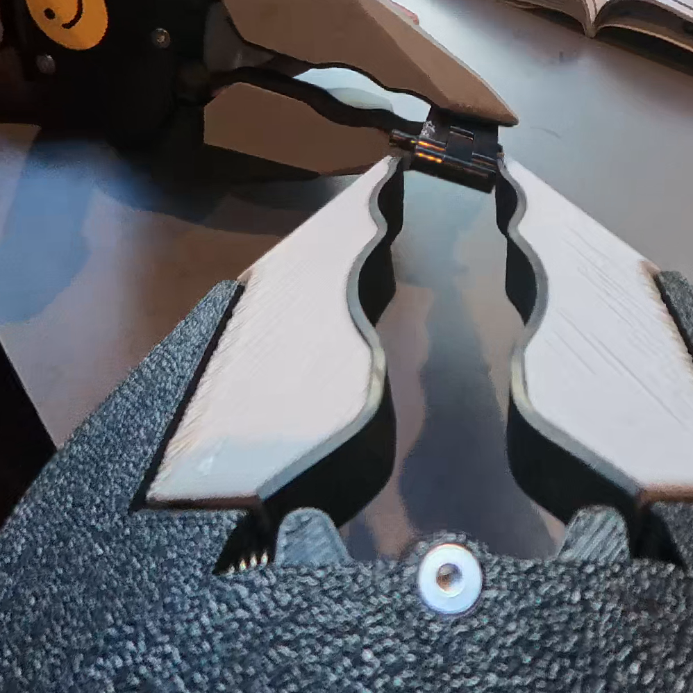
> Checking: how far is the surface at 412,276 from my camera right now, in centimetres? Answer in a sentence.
Along the camera's viewing axis, the surface at 412,276 is 22.1 cm out.
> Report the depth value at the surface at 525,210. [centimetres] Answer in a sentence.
From the lens, the surface at 525,210 is about 10.5 cm away.
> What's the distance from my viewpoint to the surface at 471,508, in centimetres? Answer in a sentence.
The distance from the camera to the surface at 471,508 is 18.3 cm.
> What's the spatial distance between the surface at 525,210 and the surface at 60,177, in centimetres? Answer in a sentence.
A string stretched from the surface at 525,210 to the surface at 60,177 would measure 22.9 cm.
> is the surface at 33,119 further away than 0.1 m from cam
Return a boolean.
True
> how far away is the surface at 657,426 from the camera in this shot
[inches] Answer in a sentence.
Looking through the camera, the surface at 657,426 is about 2.7 in away.
